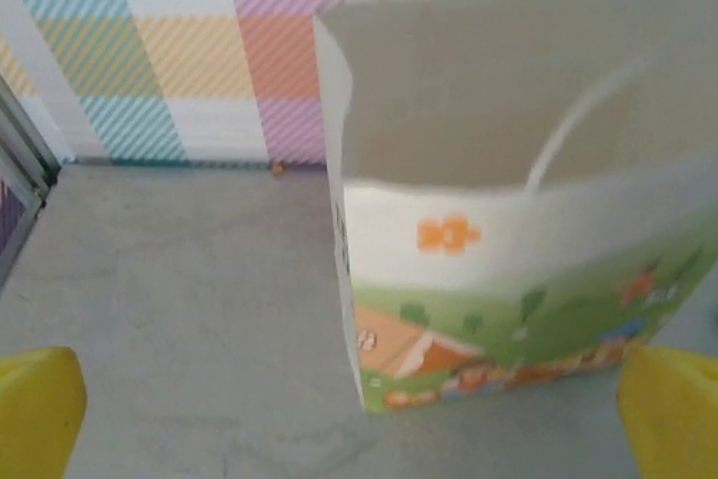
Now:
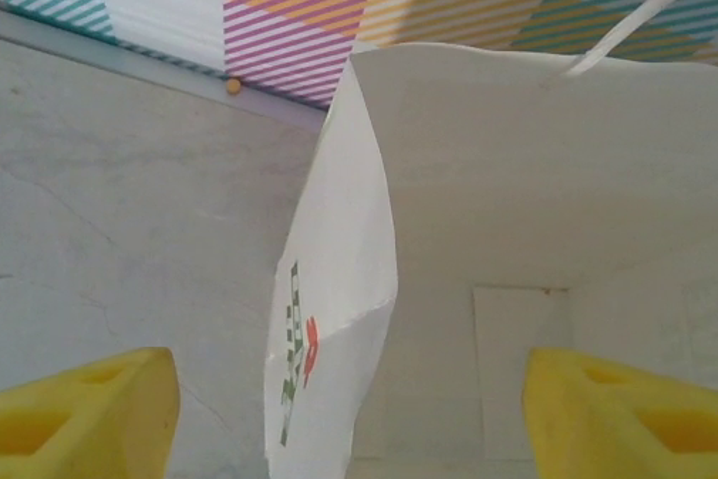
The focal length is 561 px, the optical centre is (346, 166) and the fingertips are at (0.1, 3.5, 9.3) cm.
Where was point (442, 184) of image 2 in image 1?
[408, 118]
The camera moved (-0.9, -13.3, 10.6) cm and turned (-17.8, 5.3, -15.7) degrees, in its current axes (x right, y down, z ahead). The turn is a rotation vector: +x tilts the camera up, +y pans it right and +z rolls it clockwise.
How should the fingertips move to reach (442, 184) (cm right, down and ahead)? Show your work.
Match in image 1: (408, 118)
Lens distortion: small
With the camera's turn undone = (408, 118) rotated by (17.8, -5.3, 15.7) degrees = (395, -52)
Disparity in y = -52 - 184 = -236 px
Pixels from centre = -52 - 166 = -218 px
Depth = (focal length × move down - pixels from centre × move ahead) / disparity = (561 × (-13.3) - (-218) × 10.6) / (-236) = (-7461.3 - (-2310.8)) / (-236) = -5150.5 / (-236) = 21.8 cm
Right of the camera = (x - centre x) × depth / focal length = (442 - 346) × 21.8 / 561 = 3.7 cm
Down from the camera = (y - centre y) × depth / focal length = (184 - 166) × 21.8 / 561 = 0.7 cm
From the fingertips = (right, down, depth) - fingertips = (3.7, 0.7, 21.8) - (0.1, 3.5, 9.3) = (3.6, -2.8, 12.5) cm
Between the fingers? no
